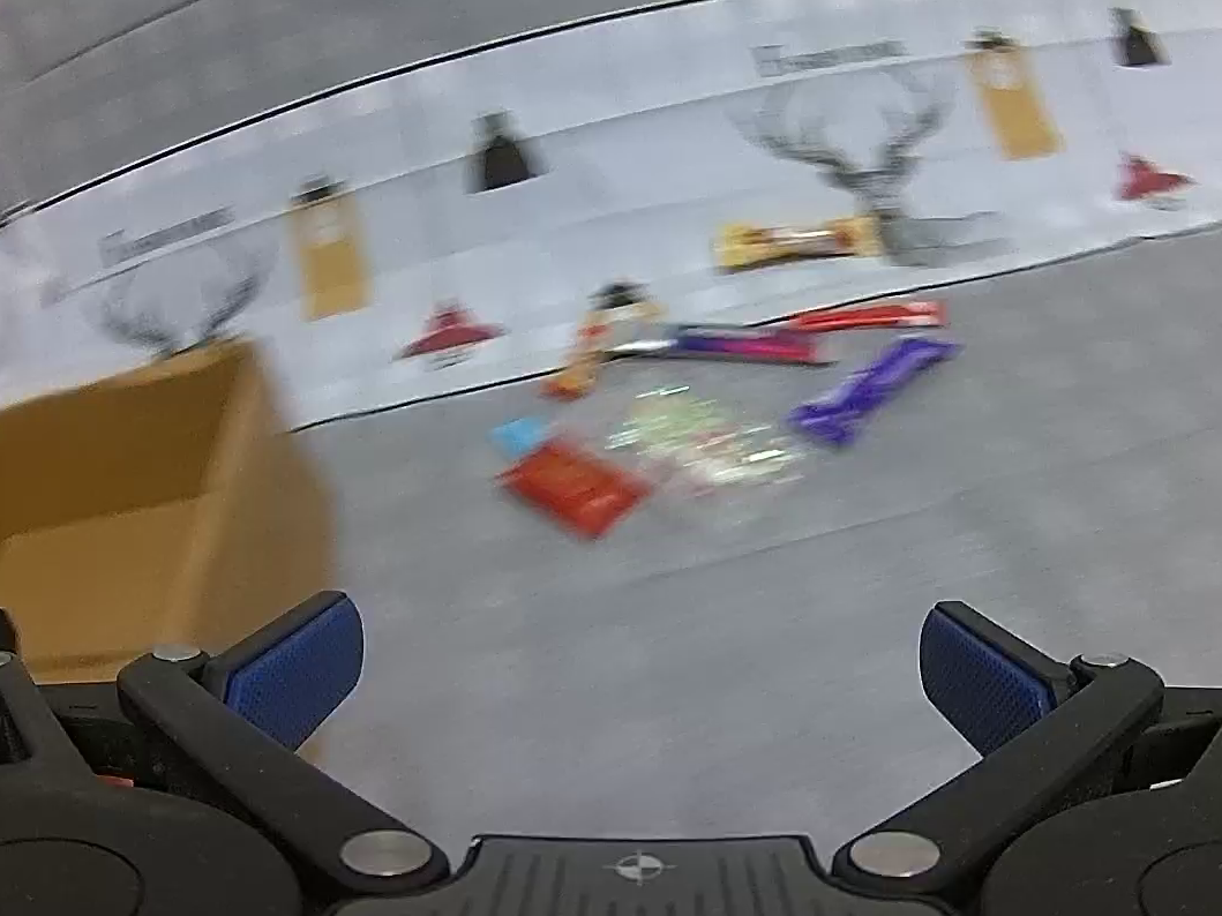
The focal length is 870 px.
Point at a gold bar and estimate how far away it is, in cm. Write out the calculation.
Position in the image: (796, 241)
Opposite edges: (716, 250), (876, 231)
Apparent size = √((876 − 716)² + (250 − 231)²) = 161 px
Real size ≈ 12.9 cm
Distance = focal length × real size ÷ apparent size = 870 × 12.9 ÷ 161 = 69.7 cm
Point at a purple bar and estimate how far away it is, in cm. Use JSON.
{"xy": [871, 391], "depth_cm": 51.1}
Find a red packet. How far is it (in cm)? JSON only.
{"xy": [577, 489], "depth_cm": 49.5}
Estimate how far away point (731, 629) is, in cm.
40.7
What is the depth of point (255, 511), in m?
0.393
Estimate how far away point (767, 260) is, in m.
0.654
